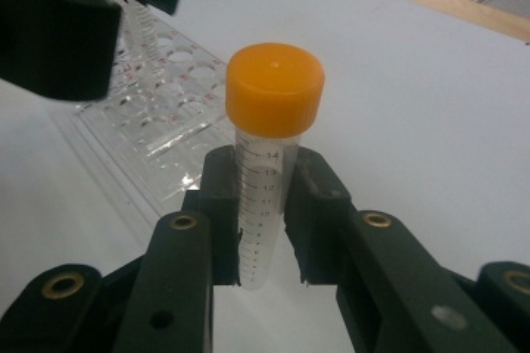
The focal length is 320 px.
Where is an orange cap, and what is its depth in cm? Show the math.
Location: (276, 77)
Edges: (272, 137), (277, 43)
Size in pixels = √((277 − 272)² + (137 − 43)²) = 94 px
Physical size ≈ 1.8 cm
Distance from the camera = focal length × physical size / size in pixels = 320 × 1.8 / 94 = 6.1 cm
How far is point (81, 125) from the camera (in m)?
0.270
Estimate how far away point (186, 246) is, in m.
0.064
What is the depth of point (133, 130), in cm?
16.8
